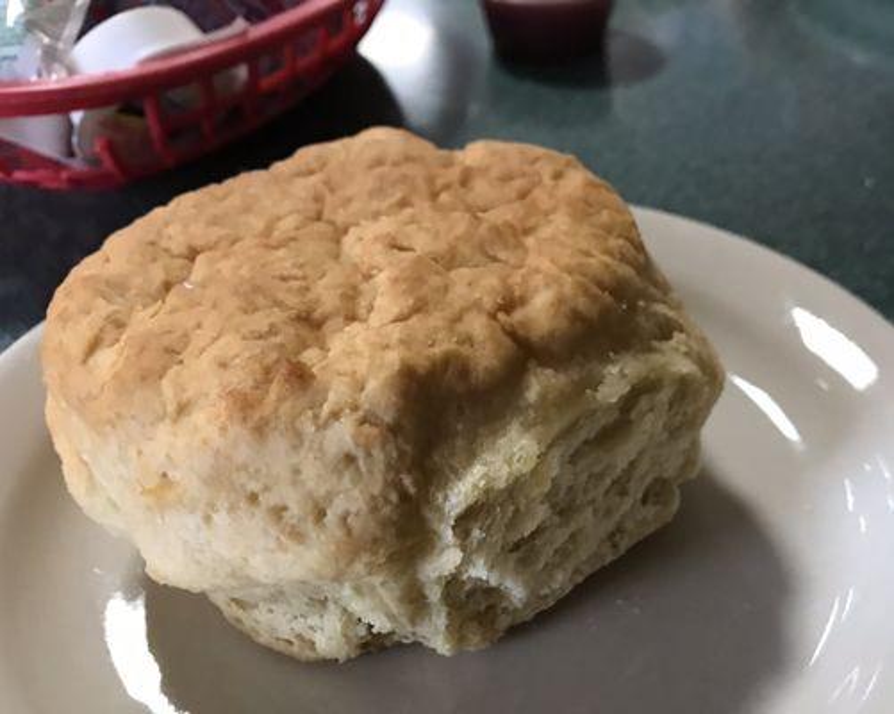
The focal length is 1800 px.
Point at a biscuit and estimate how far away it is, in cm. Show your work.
Location: (380, 391)
Edge pixels: (49, 407), (718, 375)
Span in the image = sqrt((718 - 49)^2 + (407 - 375)^2) = 670 px
Physical span: about 9.0 cm
Distance = focal length * physical span / span in the image = 1800 * 9.0 / 670 = 24.2 cm
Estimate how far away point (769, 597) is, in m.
0.252
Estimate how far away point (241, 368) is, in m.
0.233
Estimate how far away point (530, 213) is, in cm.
25.7
